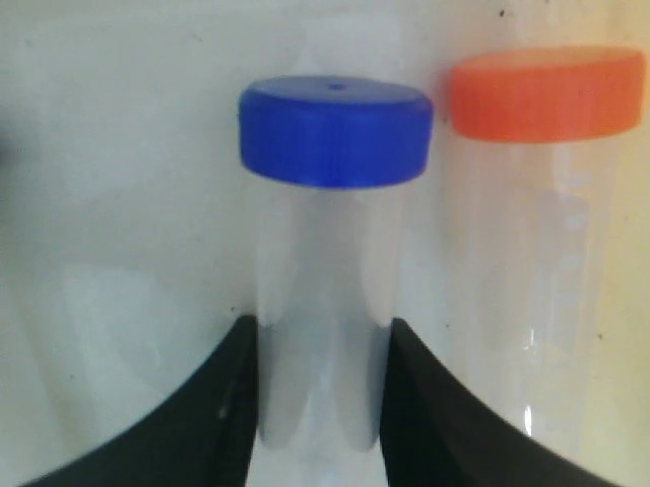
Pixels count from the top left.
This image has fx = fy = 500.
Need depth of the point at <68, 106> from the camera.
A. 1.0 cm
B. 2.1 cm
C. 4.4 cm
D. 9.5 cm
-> D
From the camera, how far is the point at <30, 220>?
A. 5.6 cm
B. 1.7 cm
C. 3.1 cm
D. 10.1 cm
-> D
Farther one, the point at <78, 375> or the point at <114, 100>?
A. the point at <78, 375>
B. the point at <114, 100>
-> A
